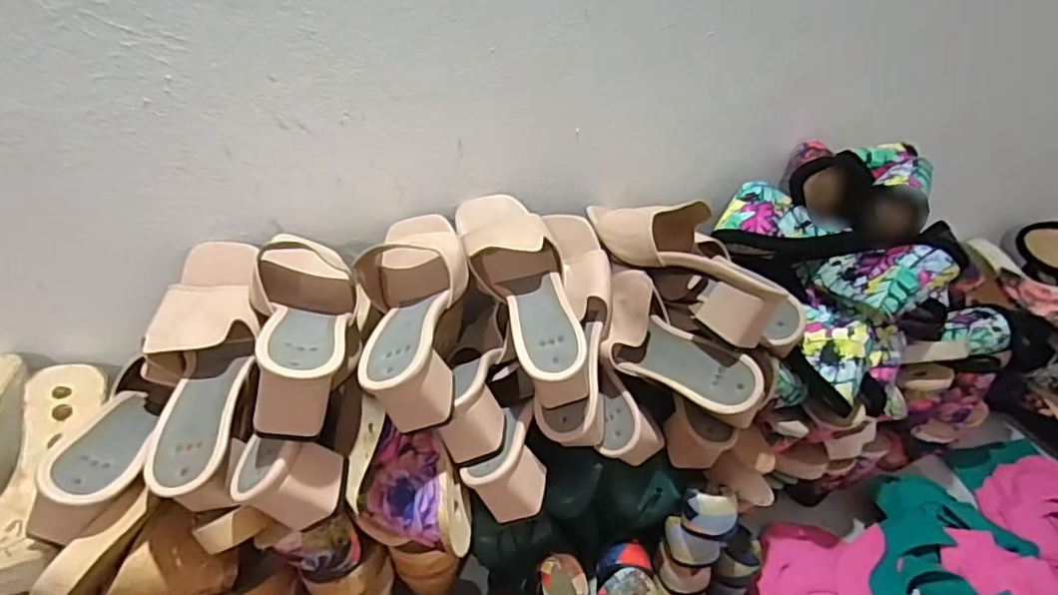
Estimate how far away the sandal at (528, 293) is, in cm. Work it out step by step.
Endpoints: (485, 195), (576, 402)
Physical size ≈ 21.1 cm
Apparent size = √((576 - 485)² + (402 - 195)²) = 226 px
Focal length ≈ 600 px
Depth = focal length × physical size / apparent size = 600 × 21.1 / 226 = 56.0 cm
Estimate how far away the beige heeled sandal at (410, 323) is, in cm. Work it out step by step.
Endpoints: (409, 218), (418, 430)
Physical size ≈ 18.5 cm
Apparent size = √((418 - 409)² + (430 - 218)²) = 212 px
Depth = focal length × physical size / apparent size = 600 × 18.5 / 212 = 52.4 cm
